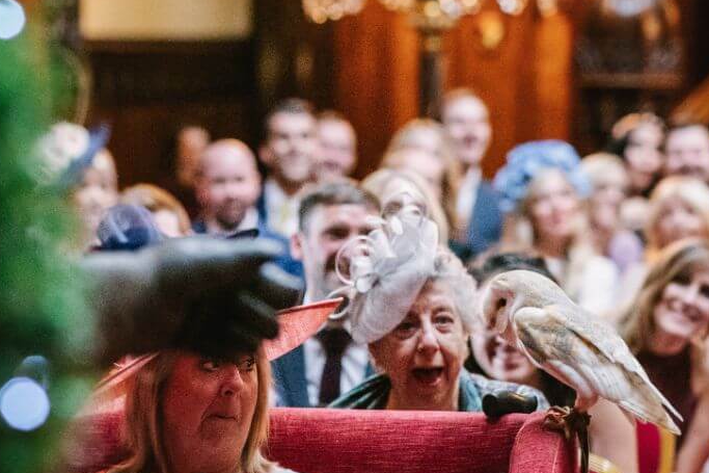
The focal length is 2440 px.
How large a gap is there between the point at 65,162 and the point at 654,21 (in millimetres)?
14885

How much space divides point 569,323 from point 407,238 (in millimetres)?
1321

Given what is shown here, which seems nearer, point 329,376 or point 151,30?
point 329,376

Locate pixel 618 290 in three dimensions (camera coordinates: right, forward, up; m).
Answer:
(0.94, 8.76, -0.19)

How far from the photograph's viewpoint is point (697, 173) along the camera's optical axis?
10551mm

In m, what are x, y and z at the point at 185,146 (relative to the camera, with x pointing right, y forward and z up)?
(-0.90, 13.04, 0.48)

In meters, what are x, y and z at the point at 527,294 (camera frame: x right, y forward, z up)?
(0.29, 4.07, -0.10)

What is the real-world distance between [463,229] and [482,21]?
698 cm

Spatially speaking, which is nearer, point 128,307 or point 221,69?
point 128,307

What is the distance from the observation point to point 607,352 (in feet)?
12.3

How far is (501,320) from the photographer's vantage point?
14.4ft

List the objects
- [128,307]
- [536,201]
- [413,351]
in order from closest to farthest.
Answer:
[128,307]
[413,351]
[536,201]

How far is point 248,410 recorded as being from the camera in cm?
395

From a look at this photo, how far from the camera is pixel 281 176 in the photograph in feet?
31.2

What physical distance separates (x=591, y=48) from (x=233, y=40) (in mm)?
2529

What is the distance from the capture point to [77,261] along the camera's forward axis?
1.39m

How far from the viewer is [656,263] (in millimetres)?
7109

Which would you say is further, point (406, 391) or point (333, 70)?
point (333, 70)

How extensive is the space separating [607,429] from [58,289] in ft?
12.3

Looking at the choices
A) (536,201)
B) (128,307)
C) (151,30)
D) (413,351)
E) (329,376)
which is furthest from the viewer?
(151,30)

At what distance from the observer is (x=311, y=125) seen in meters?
9.74

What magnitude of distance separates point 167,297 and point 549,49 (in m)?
15.2

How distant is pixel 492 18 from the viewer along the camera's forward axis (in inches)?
656
